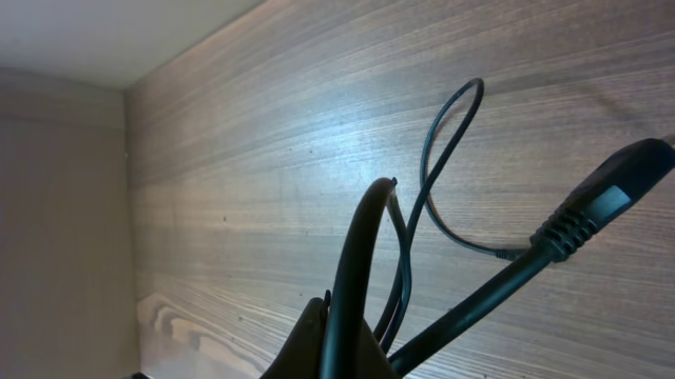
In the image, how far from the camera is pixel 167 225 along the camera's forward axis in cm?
80.6

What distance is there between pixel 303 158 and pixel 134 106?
64.6 centimetres

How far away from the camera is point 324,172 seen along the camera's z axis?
0.493 meters

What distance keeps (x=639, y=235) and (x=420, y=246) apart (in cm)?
19.7

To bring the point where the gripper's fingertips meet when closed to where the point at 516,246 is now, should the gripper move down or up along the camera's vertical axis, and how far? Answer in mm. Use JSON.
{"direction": "down", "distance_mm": 23}

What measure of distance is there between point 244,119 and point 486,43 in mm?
410

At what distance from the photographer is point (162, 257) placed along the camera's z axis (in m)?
0.827

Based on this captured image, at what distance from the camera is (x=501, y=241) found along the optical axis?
0.347 metres

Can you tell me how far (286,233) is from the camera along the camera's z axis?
54.7 centimetres

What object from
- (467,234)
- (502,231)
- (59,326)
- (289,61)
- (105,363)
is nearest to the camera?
(502,231)

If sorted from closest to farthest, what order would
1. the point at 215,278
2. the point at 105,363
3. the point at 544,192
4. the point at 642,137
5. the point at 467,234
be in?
1. the point at 642,137
2. the point at 544,192
3. the point at 467,234
4. the point at 215,278
5. the point at 105,363

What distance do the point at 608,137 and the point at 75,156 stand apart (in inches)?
41.11

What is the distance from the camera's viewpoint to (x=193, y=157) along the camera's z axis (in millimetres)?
720

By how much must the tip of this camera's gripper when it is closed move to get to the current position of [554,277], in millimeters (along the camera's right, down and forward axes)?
(207, 49, 224)

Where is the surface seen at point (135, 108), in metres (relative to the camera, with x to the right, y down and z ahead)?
(-0.527, -0.213, 0.903)

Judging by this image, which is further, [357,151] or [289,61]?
[289,61]

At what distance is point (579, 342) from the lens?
30.7 cm

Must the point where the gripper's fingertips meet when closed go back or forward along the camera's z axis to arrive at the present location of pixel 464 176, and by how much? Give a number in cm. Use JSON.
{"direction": "forward", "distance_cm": 27.3}

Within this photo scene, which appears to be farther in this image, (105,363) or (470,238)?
(105,363)

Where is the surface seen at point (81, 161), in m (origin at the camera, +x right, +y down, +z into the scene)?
(-0.638, -0.069, 0.857)

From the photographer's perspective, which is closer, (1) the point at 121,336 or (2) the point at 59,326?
(2) the point at 59,326

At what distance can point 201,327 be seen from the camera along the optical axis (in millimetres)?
723

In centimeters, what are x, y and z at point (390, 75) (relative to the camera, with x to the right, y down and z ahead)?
(7.0, -14.0, 42.0)

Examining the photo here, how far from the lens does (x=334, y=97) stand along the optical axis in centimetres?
47.7

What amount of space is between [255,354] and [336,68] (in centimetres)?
50.4

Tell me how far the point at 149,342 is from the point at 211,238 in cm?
44.8

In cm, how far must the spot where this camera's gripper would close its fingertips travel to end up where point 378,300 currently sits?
36.8
